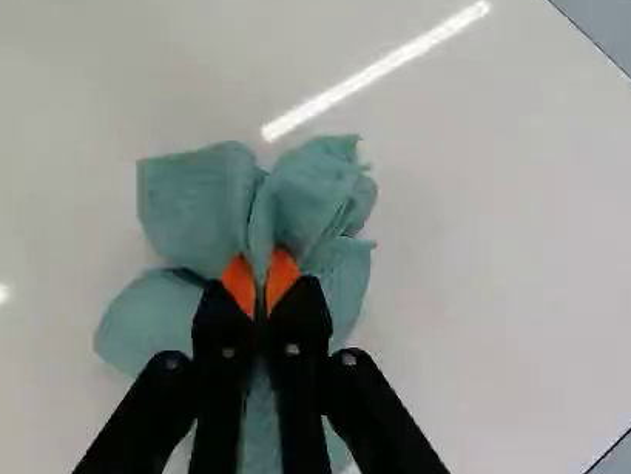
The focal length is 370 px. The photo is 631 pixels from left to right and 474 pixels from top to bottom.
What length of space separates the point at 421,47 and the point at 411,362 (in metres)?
0.255

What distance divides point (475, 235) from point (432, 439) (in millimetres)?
142

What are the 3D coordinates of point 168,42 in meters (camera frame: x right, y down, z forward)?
(-0.127, -0.169, 0.292)

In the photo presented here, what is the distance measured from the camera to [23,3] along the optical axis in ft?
0.914

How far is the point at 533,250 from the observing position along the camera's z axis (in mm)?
296

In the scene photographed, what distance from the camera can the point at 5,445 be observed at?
22.2 centimetres

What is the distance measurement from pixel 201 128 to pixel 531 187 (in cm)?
26.1

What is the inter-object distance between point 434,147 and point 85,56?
302 mm

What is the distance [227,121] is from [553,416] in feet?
1.009

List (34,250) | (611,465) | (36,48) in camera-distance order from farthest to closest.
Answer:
(611,465)
(36,48)
(34,250)

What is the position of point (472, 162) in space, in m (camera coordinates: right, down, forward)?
(0.121, -0.059, 0.305)

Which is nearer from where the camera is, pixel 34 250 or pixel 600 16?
pixel 34 250

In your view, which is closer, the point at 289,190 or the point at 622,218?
the point at 289,190

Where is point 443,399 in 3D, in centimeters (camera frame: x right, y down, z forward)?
(8.2, 10.5, 26.8)

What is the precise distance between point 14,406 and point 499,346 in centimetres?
32.9

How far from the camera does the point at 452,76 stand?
12.54 inches

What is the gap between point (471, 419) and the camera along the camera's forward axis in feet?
0.878

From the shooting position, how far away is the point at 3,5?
27.6 centimetres

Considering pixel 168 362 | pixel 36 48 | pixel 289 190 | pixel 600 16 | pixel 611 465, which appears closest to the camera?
pixel 168 362

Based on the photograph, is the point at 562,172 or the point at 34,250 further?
the point at 562,172

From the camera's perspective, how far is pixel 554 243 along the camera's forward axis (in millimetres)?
300

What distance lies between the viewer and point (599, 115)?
0.327m

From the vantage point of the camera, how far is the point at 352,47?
1.026ft
